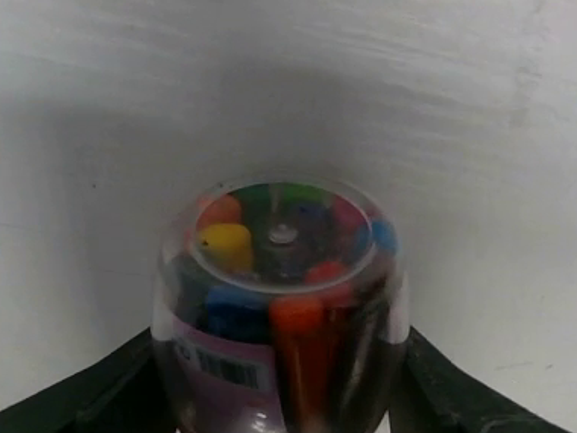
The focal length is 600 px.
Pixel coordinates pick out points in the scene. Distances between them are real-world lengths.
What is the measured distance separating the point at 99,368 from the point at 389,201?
2.71 inches

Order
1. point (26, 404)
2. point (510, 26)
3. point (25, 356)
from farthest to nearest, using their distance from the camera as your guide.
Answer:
point (25, 356), point (510, 26), point (26, 404)

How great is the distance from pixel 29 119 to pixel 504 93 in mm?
94

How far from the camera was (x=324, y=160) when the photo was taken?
126 mm

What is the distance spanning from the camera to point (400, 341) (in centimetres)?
12.1

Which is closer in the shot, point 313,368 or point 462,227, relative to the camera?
point 313,368

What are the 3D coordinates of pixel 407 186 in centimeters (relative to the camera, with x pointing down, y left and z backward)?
(-0.6, -2.6, -12.9)

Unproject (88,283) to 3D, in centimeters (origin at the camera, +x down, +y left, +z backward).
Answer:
(1.6, 4.8, -14.3)

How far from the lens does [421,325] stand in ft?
0.50

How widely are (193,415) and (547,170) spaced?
89mm

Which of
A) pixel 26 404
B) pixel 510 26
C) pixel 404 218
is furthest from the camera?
pixel 404 218

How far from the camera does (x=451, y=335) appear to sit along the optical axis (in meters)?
0.15

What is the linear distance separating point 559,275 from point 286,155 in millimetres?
74

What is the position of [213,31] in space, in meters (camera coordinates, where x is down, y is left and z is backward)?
(-0.033, 0.014, -0.112)

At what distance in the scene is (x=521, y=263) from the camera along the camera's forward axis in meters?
0.14

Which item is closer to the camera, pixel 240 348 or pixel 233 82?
pixel 240 348

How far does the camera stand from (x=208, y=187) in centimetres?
12.9

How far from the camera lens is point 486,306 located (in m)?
0.15

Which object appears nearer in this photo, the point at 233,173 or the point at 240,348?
the point at 240,348

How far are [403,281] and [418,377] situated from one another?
40mm

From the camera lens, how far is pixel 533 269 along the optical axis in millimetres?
142

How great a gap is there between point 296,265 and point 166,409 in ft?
0.16

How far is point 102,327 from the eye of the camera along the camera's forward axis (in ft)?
0.49
